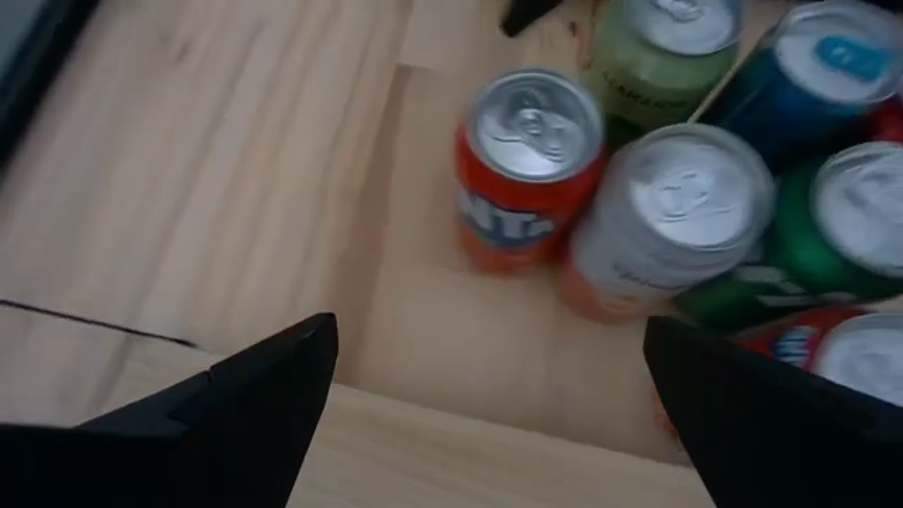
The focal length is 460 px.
Query: If the silver-topped neighbour at <666, 218> had been mistakenly moved to exactly where the orange Fanta can at <529, 170> is, which way would it need to go back in the image, right or left?
Result: right
Query: Suppose each object is pasted where the other one was. Is the orange Fanta can at <529, 170> now to the right or left of the silver-topped neighbour at <666, 218>?
Result: right
